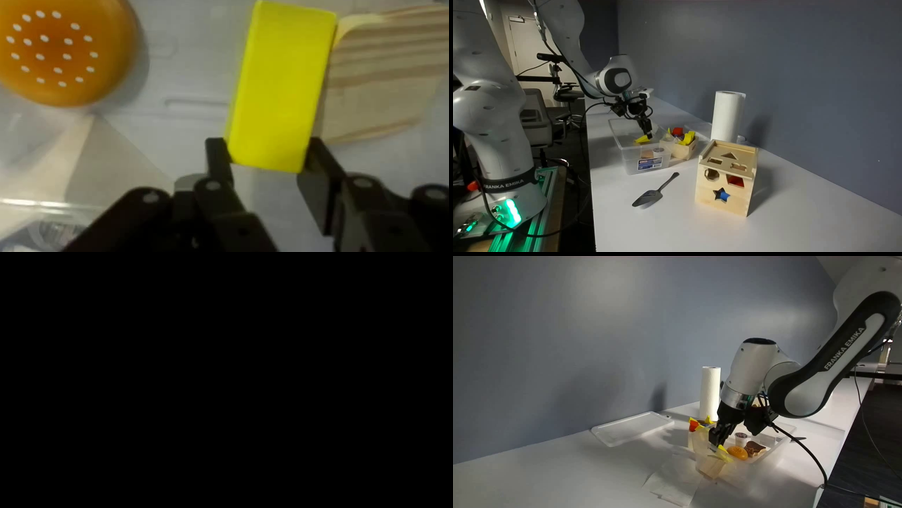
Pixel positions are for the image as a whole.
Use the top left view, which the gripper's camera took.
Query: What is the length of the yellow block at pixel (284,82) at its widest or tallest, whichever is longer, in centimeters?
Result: 6.0 cm
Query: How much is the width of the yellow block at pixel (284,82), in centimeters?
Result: 3.0 cm
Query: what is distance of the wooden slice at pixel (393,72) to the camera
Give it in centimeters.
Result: 18.1 cm
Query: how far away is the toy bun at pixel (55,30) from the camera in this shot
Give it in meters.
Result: 0.175 m
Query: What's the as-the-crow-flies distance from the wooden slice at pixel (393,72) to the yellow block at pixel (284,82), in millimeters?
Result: 61 mm
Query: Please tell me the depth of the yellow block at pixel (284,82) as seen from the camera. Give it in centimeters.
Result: 15.2 cm
